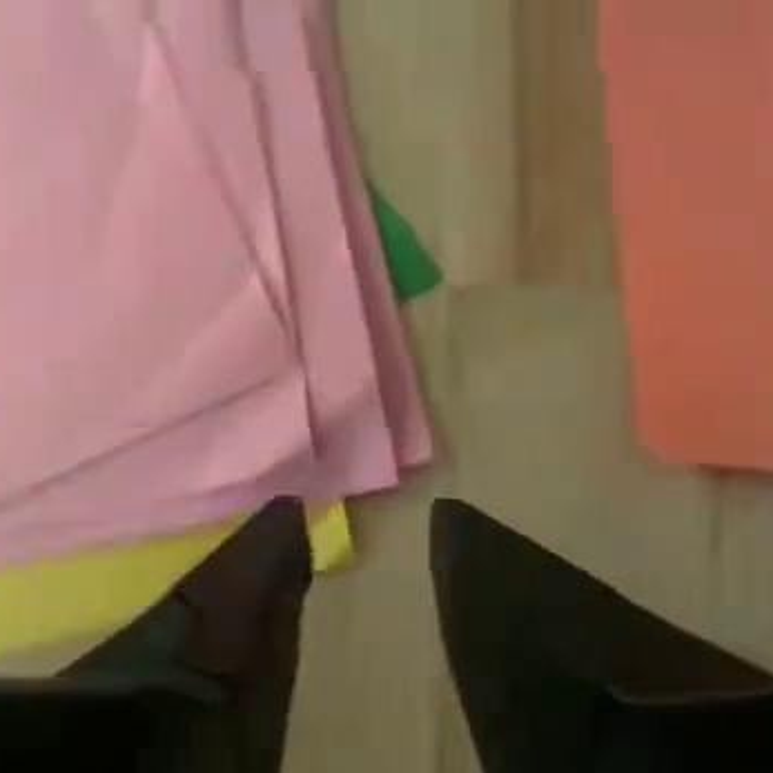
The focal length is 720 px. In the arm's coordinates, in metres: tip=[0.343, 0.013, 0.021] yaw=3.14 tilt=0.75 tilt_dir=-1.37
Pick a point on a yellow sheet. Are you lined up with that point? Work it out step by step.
Yellow sheet: pixel (3, 613)
Where the gripper would land if lowered vertically: (381, 565)
Gap right in the picture ≈ -0.077 m
Gap up in the picture ≈ -0.007 m
Picture right, in the arm's axes = (cos(yaw), sin(yaw)) = (cos(3.14), sin(3.14)) = (-1.000, 0.002)
Picture up, in the arm's axes = (-sin(yaw), cos(yaw)) = (-0.002, -1.000)
Move = gap right × picture right + gap up × picture up = -0.077 × (-1.000, 0.002) + (-0.007) × (-0.002, -1.000) = (0.077, 0.007) m
Target = tip + move = (0.343, 0.013) + (0.077, 0.007) = (0.420, 0.020) m
Length of the move = √(0.077² + 0.007²) = 0.077 m
Lined up (within 0.02 m)? 0.077 ≥ 0.02, so no
